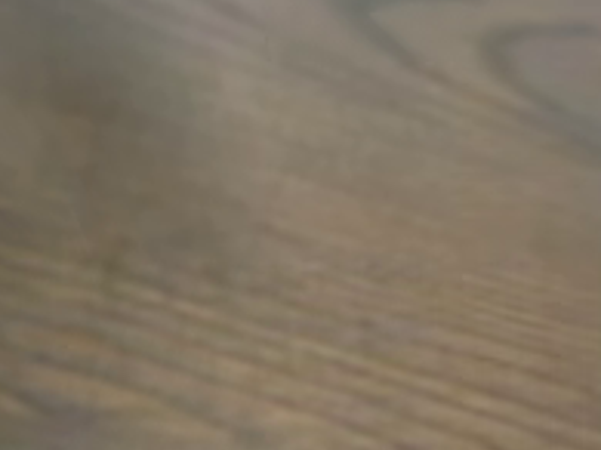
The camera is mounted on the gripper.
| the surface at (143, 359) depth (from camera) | 436 millimeters |
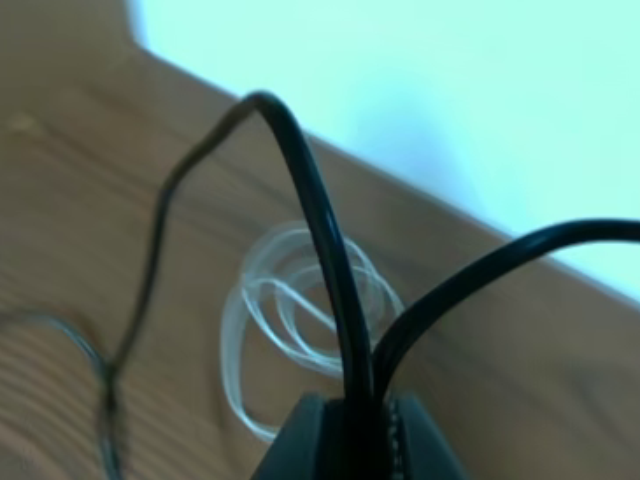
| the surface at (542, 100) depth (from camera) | 408 millimeters |
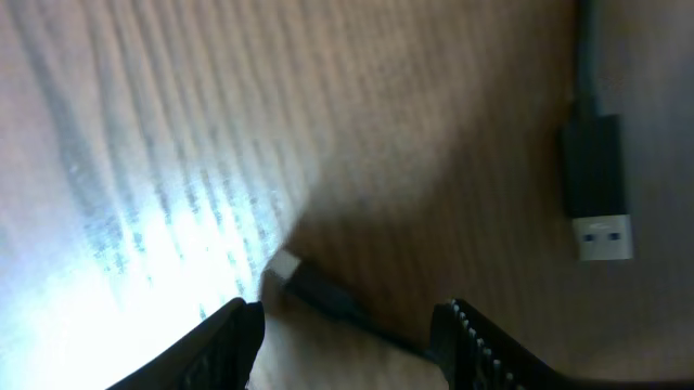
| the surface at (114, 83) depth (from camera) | 97 millimeters |
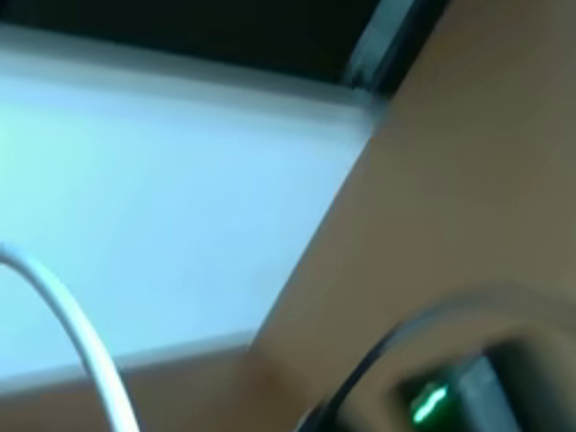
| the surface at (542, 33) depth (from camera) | 872 millimeters |
